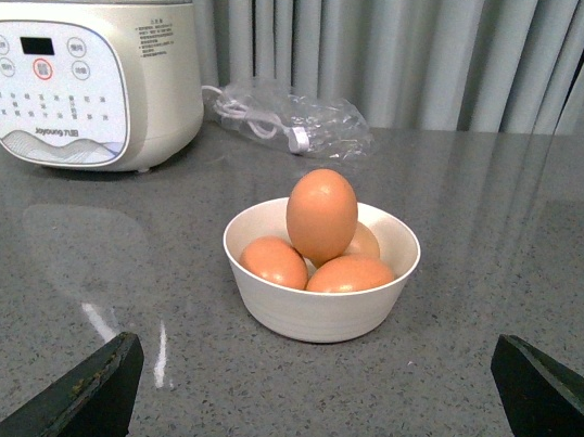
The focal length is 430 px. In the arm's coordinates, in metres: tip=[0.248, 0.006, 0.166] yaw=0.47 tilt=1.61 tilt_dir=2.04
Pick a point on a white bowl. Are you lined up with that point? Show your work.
White bowl: at (322, 310)
Spot straight below the gripper: below the picture
Gap right in the picture ≈ 0.015 m
Gap up in the picture ≈ 0.105 m
Picture right, in the arm's axes = (cos(yaw), sin(yaw)) = (cos(0.47), sin(0.47)) = (0.892, 0.453)
Picture up, in the arm's axes = (-sin(yaw), cos(yaw)) = (-0.453, 0.892)
Move = gap right · picture right + gap up · picture up = 0.015 · (0.892, 0.453) + 0.105 · (-0.453, 0.892) = (-0.034, 0.100) m
Goal = tip + move = (0.248, 0.006) + (-0.034, 0.100) = (0.214, 0.106) m
Length of the move = √((-0.034)² + 0.100²) = 0.106 m
Lined up (within 0.02 m)? 0.106 ≥ 0.02, so no
